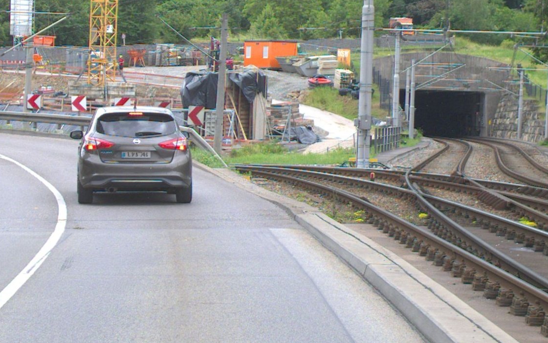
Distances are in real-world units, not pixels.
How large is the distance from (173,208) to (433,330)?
1357 cm

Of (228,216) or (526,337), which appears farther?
(228,216)

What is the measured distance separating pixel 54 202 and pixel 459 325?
1582 centimetres

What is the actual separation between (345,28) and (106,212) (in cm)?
3350

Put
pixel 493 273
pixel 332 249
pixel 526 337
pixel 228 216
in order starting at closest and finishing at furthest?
pixel 526 337 → pixel 493 273 → pixel 332 249 → pixel 228 216

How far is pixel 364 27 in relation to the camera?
56.7m

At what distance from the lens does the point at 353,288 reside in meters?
14.3

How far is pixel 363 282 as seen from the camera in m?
14.9

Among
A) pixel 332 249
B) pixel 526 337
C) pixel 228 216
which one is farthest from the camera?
pixel 228 216

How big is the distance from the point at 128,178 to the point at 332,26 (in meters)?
32.4

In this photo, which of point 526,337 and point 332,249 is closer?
point 526,337

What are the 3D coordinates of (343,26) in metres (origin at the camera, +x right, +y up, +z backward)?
(2.34, 4.85, -56.59)

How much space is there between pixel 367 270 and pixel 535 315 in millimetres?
3111

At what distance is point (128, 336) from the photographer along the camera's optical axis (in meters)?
11.1

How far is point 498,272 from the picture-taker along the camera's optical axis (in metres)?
15.4

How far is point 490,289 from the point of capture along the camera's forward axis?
1485cm

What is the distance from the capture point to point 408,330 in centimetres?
1172

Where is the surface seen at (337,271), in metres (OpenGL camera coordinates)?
(0.60, -0.94, -15.83)

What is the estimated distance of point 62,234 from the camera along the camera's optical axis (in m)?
20.0

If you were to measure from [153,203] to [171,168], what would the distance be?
1269mm

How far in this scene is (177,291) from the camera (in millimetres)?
13948

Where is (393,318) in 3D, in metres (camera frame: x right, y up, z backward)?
(0.87, -1.07, -12.37)
